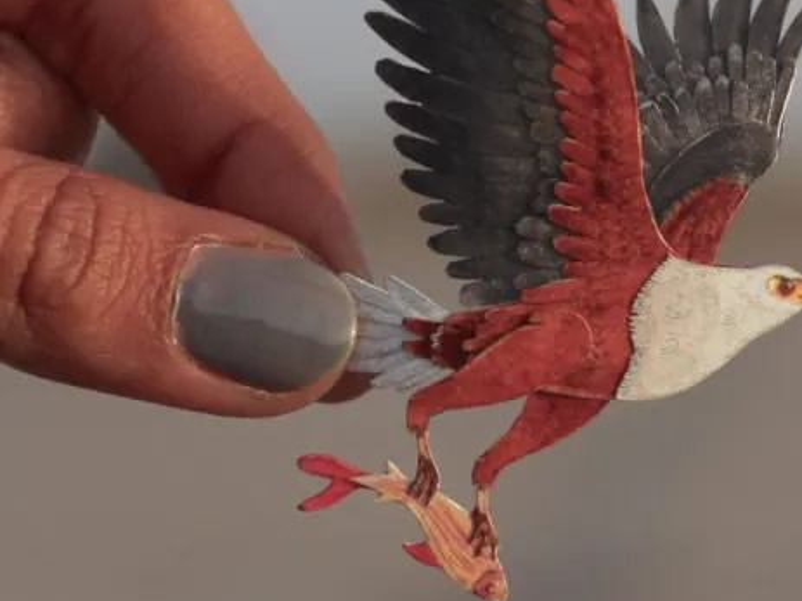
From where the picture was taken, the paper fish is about 5.5 inches away.
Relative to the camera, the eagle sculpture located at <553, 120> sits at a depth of 5.0 inches.
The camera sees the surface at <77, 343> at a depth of 5.4 inches.
